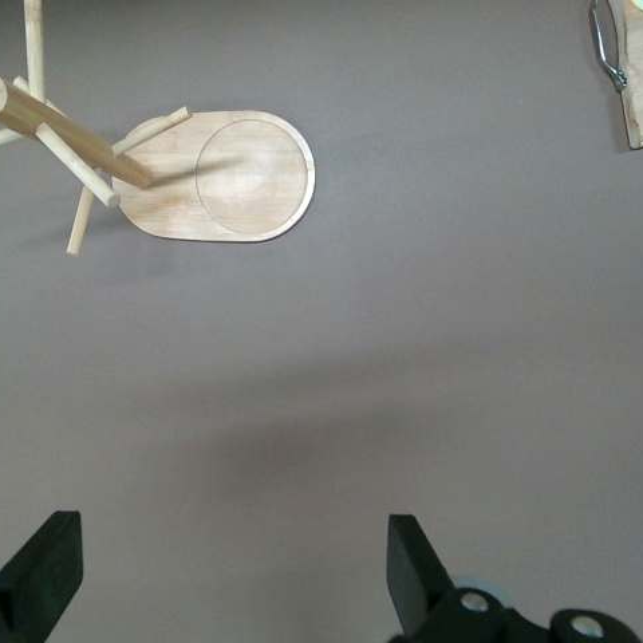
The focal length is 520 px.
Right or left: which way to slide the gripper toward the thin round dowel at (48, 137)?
Left
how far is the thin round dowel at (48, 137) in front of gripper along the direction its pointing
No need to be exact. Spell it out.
Seventeen centimetres
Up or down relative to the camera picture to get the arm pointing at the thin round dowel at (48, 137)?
Up
